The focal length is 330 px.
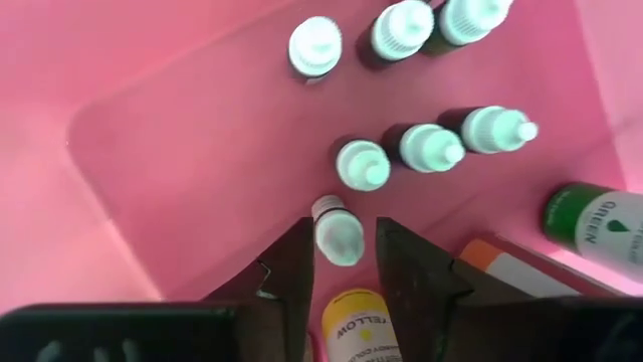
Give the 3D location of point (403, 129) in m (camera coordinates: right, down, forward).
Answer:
(0.038, -0.023, 0.149)

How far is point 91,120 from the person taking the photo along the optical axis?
136mm

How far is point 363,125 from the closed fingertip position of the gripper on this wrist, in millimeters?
59

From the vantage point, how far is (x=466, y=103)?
15.2 cm

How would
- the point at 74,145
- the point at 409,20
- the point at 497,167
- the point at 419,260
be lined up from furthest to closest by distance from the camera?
the point at 497,167
the point at 74,145
the point at 409,20
the point at 419,260

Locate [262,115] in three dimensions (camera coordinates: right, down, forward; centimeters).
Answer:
(-2.5, -2.8, 14.3)

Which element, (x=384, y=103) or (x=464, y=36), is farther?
(x=384, y=103)

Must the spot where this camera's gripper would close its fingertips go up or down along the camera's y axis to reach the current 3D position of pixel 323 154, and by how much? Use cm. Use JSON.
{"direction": "up", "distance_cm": 3.0}

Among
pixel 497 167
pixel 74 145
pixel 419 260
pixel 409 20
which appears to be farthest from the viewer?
pixel 497 167

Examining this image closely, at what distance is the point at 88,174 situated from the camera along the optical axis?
0.460 ft

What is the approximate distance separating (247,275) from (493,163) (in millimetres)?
138

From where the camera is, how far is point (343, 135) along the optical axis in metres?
0.148

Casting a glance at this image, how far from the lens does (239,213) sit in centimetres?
15.0

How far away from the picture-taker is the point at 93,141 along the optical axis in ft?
0.452

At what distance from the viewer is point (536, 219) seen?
16.7 centimetres

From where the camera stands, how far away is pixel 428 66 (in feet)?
0.481

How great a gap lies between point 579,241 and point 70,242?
22.6 cm

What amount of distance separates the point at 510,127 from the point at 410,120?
0.160ft

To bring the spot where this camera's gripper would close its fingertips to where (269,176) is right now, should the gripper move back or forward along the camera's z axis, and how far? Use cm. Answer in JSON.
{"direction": "forward", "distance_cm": 3.9}

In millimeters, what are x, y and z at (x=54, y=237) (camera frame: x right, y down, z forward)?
(-118, 26, 144)

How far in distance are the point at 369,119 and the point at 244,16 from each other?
6.8cm

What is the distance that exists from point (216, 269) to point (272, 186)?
0.048 meters

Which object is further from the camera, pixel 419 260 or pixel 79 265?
pixel 79 265

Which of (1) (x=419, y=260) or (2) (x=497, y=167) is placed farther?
(2) (x=497, y=167)

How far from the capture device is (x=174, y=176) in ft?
0.473

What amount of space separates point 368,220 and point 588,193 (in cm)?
10.2

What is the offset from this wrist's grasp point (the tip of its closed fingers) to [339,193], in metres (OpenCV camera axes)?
(-0.002, -0.012, 0.044)
